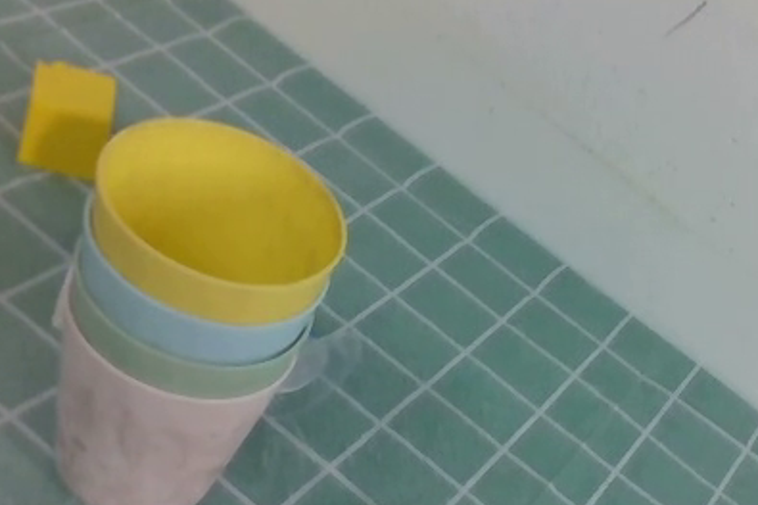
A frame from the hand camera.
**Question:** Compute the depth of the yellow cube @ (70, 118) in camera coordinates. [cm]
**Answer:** That's 52.0 cm.

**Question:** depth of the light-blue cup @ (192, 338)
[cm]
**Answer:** Its depth is about 34.3 cm.

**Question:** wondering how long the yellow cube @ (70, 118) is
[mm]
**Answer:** 49 mm end to end.

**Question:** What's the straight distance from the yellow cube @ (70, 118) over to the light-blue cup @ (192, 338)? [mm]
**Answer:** Roughly 230 mm.

